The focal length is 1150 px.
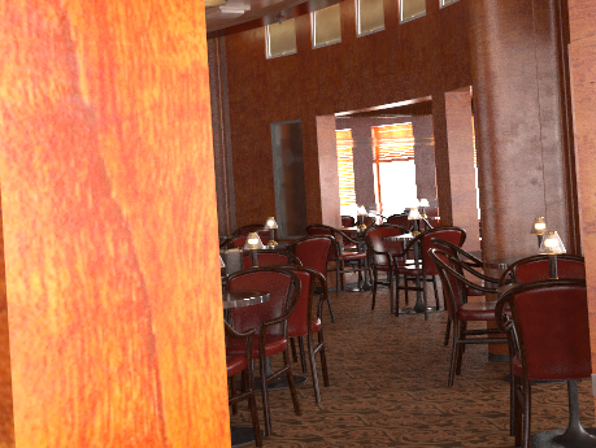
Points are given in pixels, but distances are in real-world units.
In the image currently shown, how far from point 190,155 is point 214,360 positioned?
0.89 ft

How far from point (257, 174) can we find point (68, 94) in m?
13.3

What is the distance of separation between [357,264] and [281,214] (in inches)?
45.8

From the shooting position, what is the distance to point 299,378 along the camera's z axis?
24.8ft

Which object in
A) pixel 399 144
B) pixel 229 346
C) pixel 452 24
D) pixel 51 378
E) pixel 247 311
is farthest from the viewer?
pixel 399 144

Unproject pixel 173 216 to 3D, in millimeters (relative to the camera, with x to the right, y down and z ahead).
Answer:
(-156, -11, 1484)

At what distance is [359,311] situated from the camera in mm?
11289

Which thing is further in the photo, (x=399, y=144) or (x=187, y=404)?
(x=399, y=144)

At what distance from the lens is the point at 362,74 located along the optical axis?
41.1ft

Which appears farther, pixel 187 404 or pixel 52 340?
pixel 187 404

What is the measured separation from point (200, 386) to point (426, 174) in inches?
519

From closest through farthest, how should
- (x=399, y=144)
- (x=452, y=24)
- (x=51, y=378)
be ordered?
(x=51, y=378) → (x=452, y=24) → (x=399, y=144)

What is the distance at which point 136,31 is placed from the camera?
1.44 m

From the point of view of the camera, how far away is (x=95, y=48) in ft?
4.55

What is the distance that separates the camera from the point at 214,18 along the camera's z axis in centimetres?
1314

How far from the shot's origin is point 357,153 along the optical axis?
1399cm

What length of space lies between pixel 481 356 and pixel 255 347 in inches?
96.3

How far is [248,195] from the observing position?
48.5ft

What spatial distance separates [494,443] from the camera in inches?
211

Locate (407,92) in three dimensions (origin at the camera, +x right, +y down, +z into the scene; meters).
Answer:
(1.11, -1.33, 11.63)

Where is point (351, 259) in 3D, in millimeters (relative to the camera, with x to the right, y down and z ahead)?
(601, 391, 12972)

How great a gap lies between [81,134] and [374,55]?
1107 centimetres
